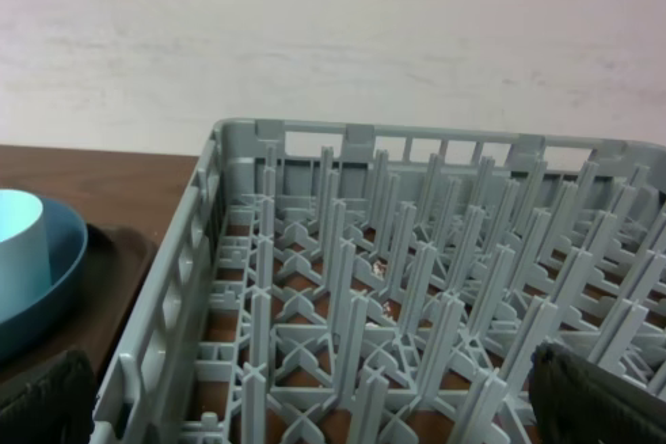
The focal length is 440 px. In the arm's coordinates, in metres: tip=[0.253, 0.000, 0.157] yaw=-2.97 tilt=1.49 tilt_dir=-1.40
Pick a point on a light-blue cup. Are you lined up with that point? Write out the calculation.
Light-blue cup: at (0, 245)
Where the gripper would land, going straight down: below the picture
Gap right in the picture ≈ -0.181 m
Gap up in the picture ≈ 0.157 m
Picture right, in the arm's axes = (cos(yaw), sin(yaw)) = (cos(-2.97), sin(-2.97)) = (-0.985, -0.171)
Picture up, in the arm's axes = (-sin(yaw), cos(yaw)) = (0.171, -0.985)
Move = gap right × picture right + gap up × picture up = -0.181 × (-0.985, -0.171) + 0.157 × (0.171, -0.985) = (0.205, -0.124) m
New position = tip + move = (0.253, 0.000) + (0.205, -0.124) = (0.458, -0.124) m
Length of the move = √(0.205² + (-0.124)²) = 0.240 m
Lined up (within 0.02 m)? 0.240 ≥ 0.02, so no
